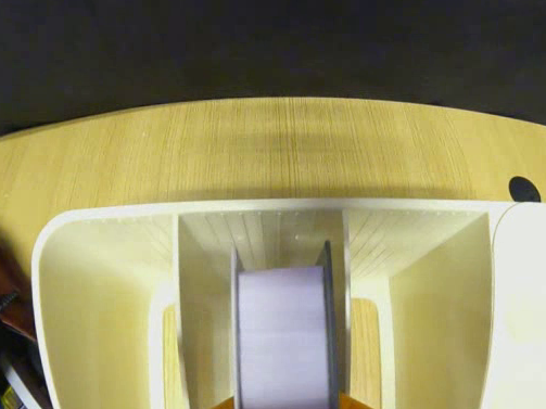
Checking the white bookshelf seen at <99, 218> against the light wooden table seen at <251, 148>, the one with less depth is the white bookshelf.
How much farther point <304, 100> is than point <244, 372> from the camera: 31 cm.
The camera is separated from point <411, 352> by 25 cm.
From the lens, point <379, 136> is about 41 cm away.
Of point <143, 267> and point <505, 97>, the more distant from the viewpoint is point <505, 97>.
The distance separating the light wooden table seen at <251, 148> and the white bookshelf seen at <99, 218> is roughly 26 cm.
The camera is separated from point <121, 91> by 35 cm.
